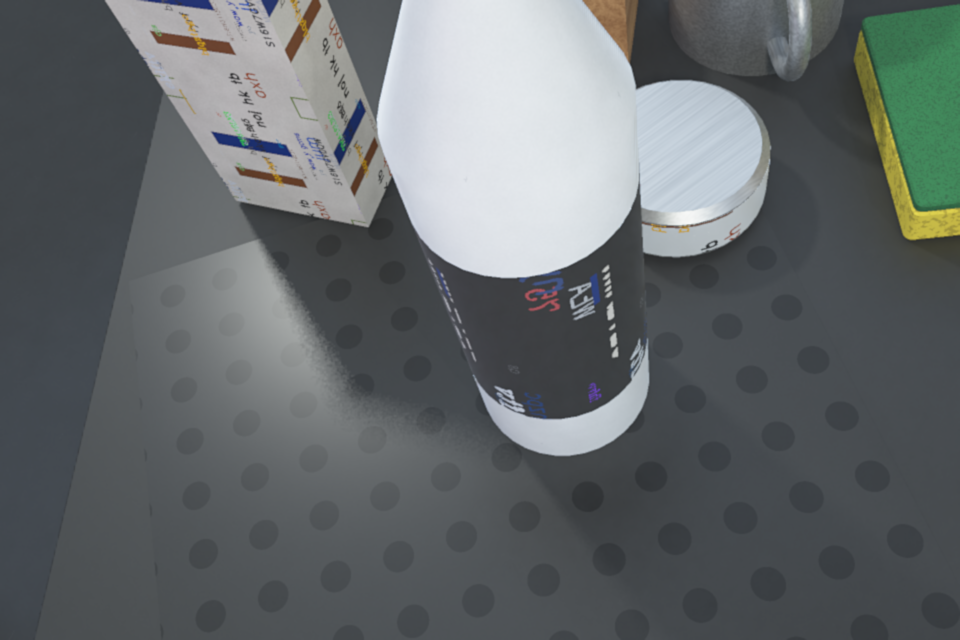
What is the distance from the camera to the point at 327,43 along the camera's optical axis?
426mm

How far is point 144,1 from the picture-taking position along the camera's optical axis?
39.8 cm

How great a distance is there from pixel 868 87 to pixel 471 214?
0.299 metres

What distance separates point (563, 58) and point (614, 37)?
0.274m

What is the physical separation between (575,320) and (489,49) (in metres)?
0.113

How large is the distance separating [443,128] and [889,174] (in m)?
0.290

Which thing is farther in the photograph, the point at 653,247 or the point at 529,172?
the point at 653,247

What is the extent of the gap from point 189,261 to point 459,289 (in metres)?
0.247

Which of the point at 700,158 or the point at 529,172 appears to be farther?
the point at 700,158

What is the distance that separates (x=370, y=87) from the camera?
1.821 feet

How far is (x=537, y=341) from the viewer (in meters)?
0.334

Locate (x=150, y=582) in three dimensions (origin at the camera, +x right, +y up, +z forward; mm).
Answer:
(-146, -116, 433)

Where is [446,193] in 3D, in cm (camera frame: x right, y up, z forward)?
(-0.9, 3.5, 26.9)

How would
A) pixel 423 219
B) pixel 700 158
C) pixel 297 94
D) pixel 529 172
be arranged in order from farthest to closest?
pixel 700 158 → pixel 297 94 → pixel 423 219 → pixel 529 172

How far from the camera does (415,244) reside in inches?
19.50

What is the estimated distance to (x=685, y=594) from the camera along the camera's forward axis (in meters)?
0.391

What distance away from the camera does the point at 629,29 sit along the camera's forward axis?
20.28 inches

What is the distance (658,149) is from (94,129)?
167.1 centimetres

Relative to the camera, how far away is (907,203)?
44.0cm

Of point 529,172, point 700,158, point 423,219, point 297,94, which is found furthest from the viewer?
point 700,158

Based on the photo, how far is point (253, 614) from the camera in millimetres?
417

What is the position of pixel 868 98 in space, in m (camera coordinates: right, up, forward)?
(0.192, 0.109, 0.485)

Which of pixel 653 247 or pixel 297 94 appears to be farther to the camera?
pixel 653 247
